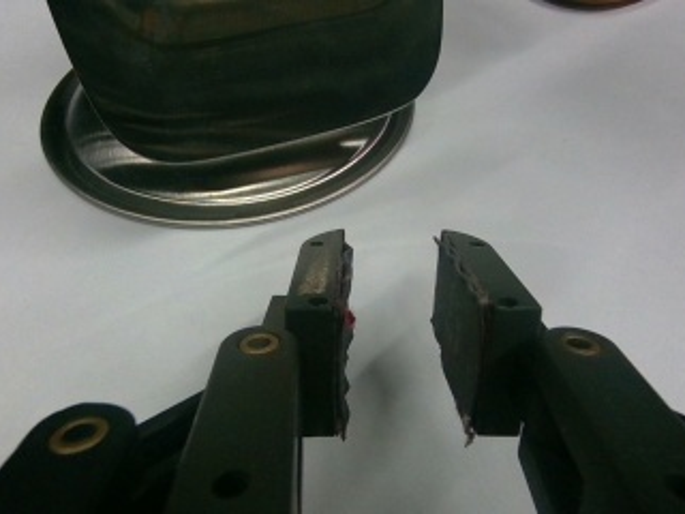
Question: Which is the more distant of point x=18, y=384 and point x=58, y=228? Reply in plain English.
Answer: Point x=58, y=228 is the more distant one.

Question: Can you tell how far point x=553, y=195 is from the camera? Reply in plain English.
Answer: Roughly 0.159 m.

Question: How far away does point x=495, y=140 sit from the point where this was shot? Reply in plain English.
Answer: Roughly 0.177 m from the viewpoint.

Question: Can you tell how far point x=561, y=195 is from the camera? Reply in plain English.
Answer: 0.159 m or so.

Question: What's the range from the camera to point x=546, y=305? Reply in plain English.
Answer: Approximately 0.132 m.

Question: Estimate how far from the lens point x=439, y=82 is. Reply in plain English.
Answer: Around 0.201 m.

